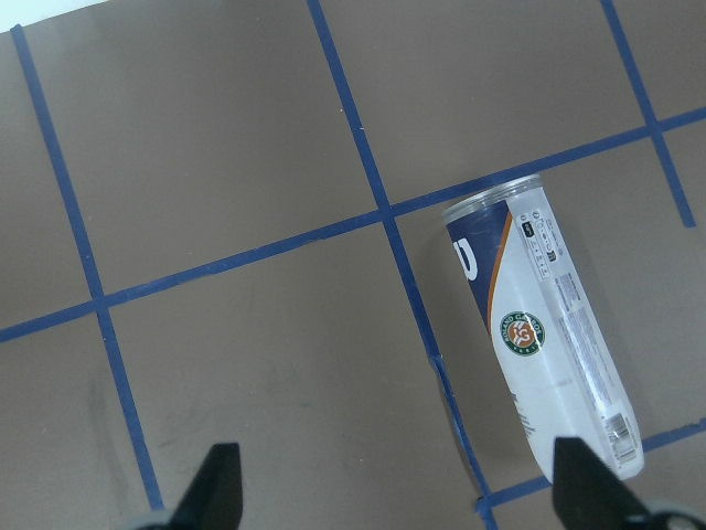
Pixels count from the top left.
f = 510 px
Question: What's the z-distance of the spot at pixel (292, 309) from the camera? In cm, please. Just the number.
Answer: 40.4

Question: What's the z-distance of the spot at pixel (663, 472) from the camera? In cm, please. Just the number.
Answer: 40.3

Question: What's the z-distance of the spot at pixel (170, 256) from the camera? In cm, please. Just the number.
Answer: 40.4

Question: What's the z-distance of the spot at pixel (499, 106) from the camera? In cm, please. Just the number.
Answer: 42.0

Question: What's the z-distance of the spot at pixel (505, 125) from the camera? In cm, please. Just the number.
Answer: 41.9

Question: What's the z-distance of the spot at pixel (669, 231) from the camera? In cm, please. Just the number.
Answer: 41.6

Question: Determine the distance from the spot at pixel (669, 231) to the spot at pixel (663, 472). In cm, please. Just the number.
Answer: 19.2

